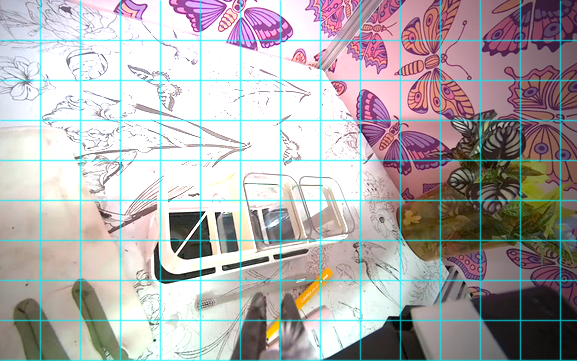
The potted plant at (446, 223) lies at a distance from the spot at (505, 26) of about 42.6 cm.
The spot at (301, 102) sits 60.4 cm from the camera.
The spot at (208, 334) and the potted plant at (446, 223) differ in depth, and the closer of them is the spot at (208, 334).
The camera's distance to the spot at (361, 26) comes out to 72.1 cm.
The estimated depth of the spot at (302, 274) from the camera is 34.2 cm.
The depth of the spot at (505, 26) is 51.6 cm.
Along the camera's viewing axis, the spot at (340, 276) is 39.3 cm out.
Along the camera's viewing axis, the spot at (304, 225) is 26.2 cm out.
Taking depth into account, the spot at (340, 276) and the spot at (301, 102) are 42.0 cm apart.
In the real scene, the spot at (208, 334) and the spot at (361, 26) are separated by 85.3 cm, point to point.
